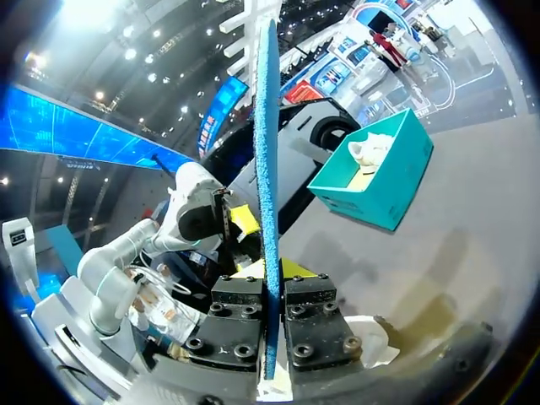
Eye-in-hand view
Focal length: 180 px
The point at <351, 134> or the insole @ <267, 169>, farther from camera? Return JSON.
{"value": "point at <351, 134>"}
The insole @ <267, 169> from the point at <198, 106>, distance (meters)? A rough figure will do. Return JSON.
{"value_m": 7.0}
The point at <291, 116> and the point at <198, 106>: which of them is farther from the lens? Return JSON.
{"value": "point at <198, 106>"}
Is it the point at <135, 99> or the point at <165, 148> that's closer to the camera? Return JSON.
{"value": "point at <135, 99>"}
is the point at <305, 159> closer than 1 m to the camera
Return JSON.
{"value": false}
